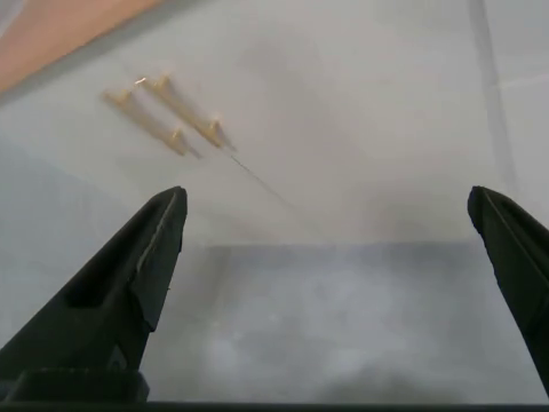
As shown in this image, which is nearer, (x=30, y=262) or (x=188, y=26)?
(x=188, y=26)

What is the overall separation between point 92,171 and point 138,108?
29.4 cm

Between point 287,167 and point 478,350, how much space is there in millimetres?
571

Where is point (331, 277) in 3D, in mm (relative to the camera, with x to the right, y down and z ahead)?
(156, 197, 1019)

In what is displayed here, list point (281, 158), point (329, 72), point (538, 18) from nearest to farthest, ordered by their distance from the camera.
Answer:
point (538, 18) → point (329, 72) → point (281, 158)

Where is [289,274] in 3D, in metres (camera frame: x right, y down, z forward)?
(0.047, 0.202, 1.104)

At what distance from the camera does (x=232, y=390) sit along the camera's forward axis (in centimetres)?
103.9

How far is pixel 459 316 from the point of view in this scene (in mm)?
788

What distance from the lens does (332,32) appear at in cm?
32.6

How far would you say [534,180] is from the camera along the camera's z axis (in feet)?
1.44

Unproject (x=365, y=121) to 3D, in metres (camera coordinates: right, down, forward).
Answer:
(0.104, -0.097, 0.421)

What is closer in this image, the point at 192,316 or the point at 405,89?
the point at 405,89

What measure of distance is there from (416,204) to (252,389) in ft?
2.37

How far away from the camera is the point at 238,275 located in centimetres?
122.2

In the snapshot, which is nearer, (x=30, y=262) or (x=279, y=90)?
(x=279, y=90)

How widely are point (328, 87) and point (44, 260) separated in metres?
0.74

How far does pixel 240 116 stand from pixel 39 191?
58.0 centimetres

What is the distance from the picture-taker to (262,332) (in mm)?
1065

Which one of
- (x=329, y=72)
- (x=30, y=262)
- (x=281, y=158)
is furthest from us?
(x=30, y=262)

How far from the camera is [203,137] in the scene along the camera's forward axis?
531 millimetres

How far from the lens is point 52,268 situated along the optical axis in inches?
32.93

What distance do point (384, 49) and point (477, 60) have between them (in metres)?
0.08

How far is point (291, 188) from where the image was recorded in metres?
0.61
